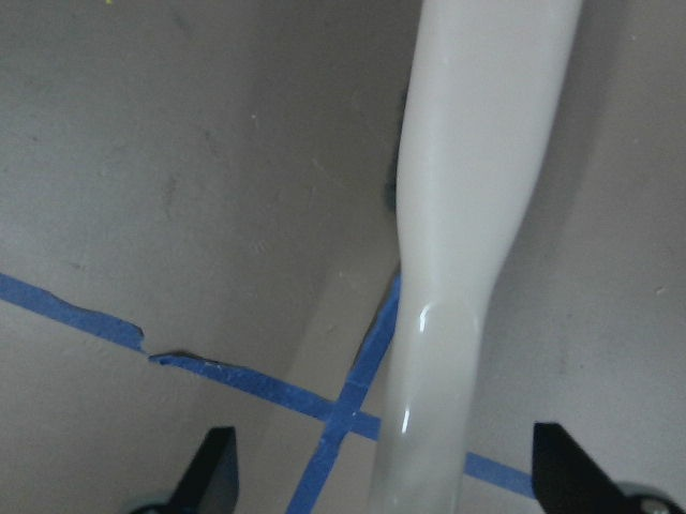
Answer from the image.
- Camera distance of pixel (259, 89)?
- ~17.2 centimeters
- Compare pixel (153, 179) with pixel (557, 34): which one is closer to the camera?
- pixel (557, 34)
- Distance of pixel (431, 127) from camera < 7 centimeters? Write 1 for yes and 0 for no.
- 0
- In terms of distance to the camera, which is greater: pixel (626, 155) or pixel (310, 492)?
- pixel (310, 492)
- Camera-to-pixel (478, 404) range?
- ~19.8 centimeters
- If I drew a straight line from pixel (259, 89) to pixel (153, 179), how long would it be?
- ~5.0 centimeters
